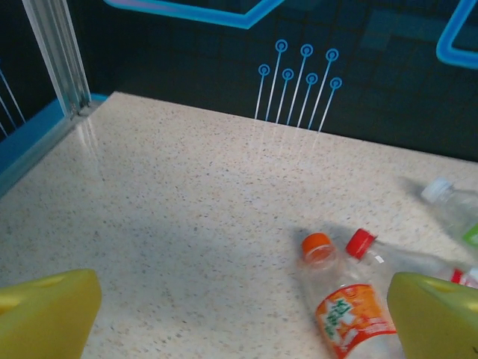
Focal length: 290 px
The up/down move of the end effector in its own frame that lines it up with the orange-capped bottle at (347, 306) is 5in down.
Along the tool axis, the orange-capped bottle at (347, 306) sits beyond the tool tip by 3in.
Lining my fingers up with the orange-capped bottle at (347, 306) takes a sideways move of 3in to the right.
